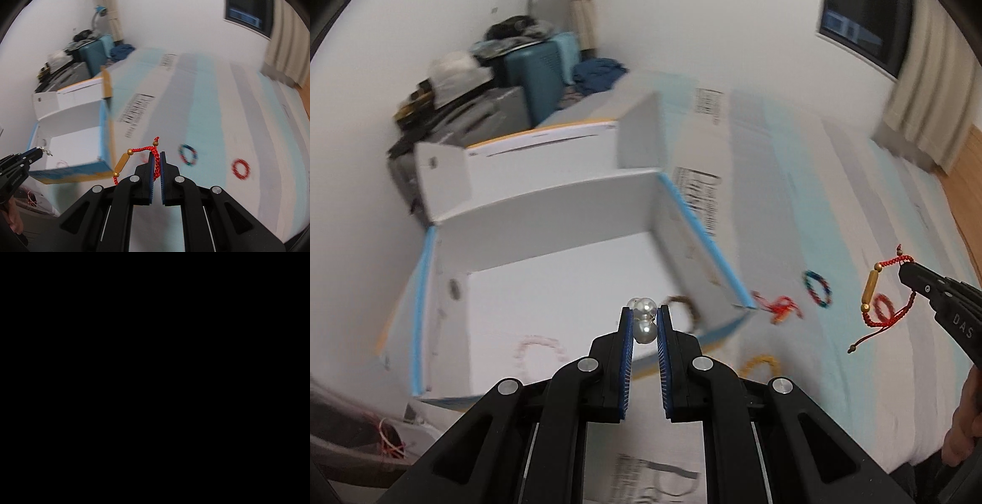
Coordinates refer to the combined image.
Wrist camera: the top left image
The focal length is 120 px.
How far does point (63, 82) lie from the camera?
592 mm

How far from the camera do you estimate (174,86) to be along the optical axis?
63.0 centimetres

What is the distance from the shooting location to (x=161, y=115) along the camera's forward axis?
0.482 meters

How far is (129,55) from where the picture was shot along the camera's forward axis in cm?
93.6

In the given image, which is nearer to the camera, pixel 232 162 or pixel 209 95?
pixel 232 162

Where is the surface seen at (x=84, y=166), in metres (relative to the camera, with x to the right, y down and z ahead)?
(-0.170, 0.092, 0.226)

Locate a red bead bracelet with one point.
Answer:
(240, 168)

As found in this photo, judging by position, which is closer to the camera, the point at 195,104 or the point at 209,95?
the point at 195,104

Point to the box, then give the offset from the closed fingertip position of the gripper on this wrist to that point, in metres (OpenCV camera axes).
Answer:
(104, 116), offset (-0.168, -0.068, 0.218)

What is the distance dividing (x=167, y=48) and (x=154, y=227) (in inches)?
48.74

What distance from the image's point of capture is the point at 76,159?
1.124 feet

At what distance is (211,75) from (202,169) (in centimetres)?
65.9

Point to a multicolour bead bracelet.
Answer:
(188, 157)

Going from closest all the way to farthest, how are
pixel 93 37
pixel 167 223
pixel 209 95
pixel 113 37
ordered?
pixel 167 223 → pixel 209 95 → pixel 93 37 → pixel 113 37

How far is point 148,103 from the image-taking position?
1.762 ft

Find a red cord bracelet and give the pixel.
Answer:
(157, 159)

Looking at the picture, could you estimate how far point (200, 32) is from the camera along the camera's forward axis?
2.449ft

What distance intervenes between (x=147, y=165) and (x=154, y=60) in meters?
0.939

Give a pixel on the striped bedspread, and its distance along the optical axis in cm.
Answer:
[213, 120], 46.5 cm

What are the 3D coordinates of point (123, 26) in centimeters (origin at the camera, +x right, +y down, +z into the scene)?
(-34.4, -100.1, 85.4)

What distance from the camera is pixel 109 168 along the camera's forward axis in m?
0.265

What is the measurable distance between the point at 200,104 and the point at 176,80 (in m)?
0.234
